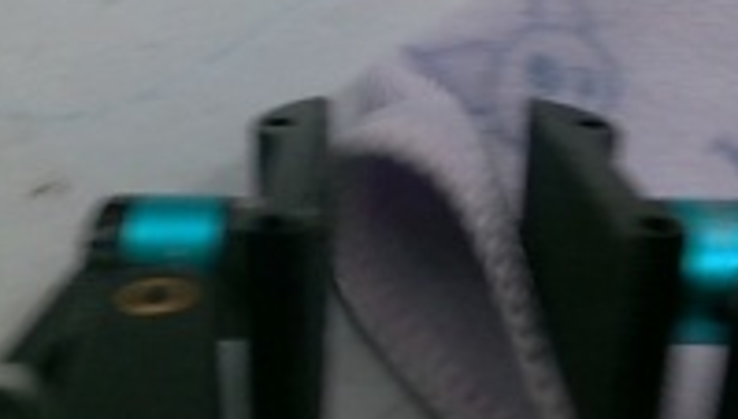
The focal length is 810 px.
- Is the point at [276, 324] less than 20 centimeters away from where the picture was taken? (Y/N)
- Y
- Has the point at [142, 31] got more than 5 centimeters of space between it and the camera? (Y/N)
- Y
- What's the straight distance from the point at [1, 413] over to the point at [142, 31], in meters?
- 0.075 meters
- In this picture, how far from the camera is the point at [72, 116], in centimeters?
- 11.6 centimeters
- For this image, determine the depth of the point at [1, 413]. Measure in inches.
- 2.5 inches
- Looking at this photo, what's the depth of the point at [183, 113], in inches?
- 4.6 inches
